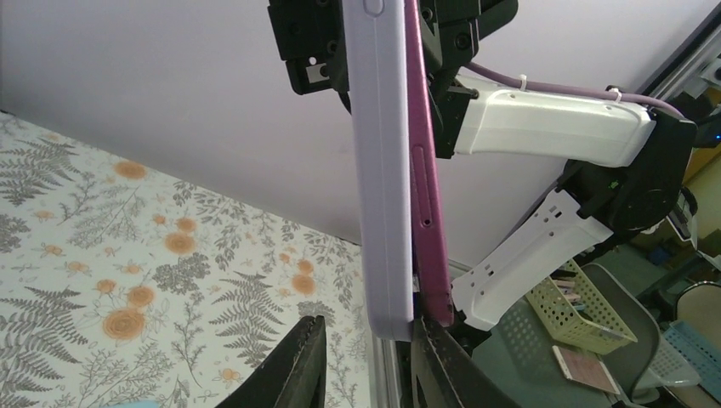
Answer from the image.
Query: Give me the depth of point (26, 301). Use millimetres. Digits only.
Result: 384
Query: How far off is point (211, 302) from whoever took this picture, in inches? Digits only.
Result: 19.2
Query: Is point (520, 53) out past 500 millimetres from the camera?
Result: yep
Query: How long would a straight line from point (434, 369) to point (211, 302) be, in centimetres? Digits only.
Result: 48.2
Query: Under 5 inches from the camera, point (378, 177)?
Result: yep
